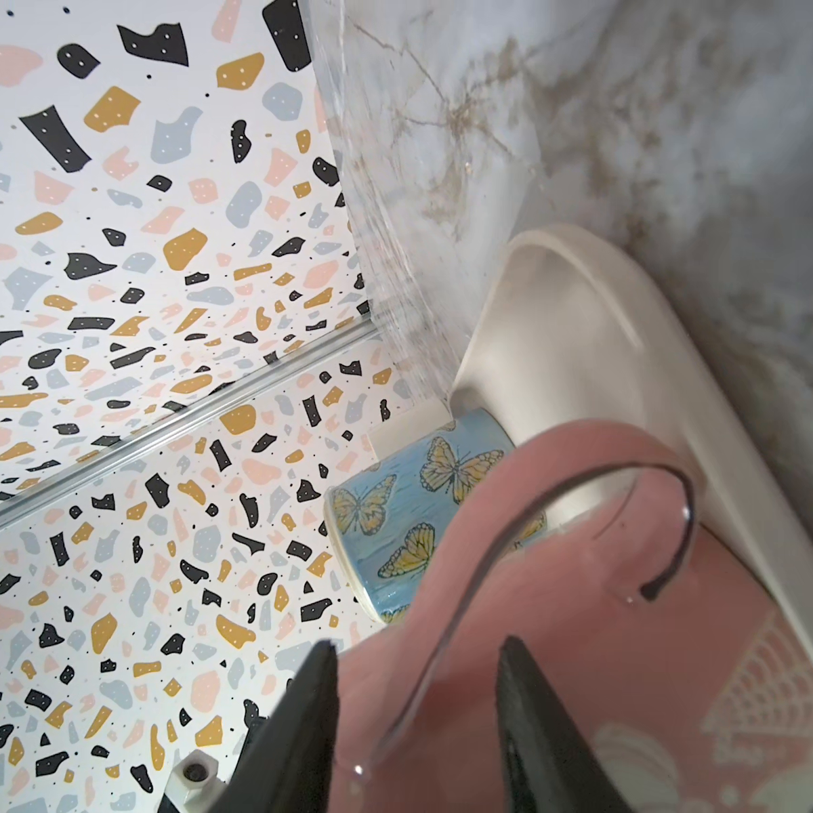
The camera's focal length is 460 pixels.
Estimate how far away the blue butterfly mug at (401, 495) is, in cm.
25.4
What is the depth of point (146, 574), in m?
0.821
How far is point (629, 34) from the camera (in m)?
0.078
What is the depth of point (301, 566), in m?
0.822
